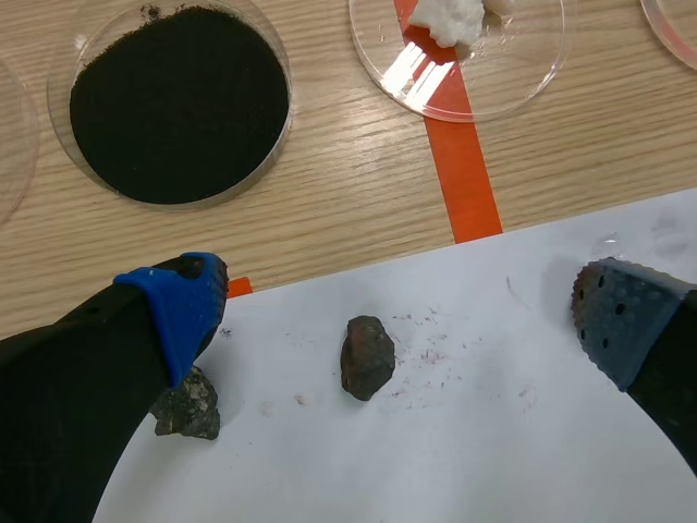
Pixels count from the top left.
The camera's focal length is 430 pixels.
What is the depth value of point (115,342)? Tell me briefly.
The camera sees point (115,342) at a depth of 3.0 inches.
Could you tell me how far apart point (554,135) and the dark rock at (367,355) really are? Use a full sentence.
The segment joining point (554,135) and the dark rock at (367,355) has a length of 4.7 inches.
From the camera, how far is the paper at (468,447)? Use a full sentence.
The camera sees the paper at (468,447) at a depth of 6.4 inches.
How far does the dark rock at (367,355) lie from the point of view of this shot? Use a full sentence.
The photo places the dark rock at (367,355) at a depth of 5.7 inches.
is point (652,132) further away than 20 inches from cam
(Y/N)
N
How much distance separates the camera from point (228,500)? Use a full sentence.
From the viewpoint of this photo, point (228,500) is 6.2 inches away.
Estimate the distance that separates point (141,70) and the paper at (468,447). Use a full sentence.
The segment joining point (141,70) and the paper at (468,447) has a length of 7.6 inches.
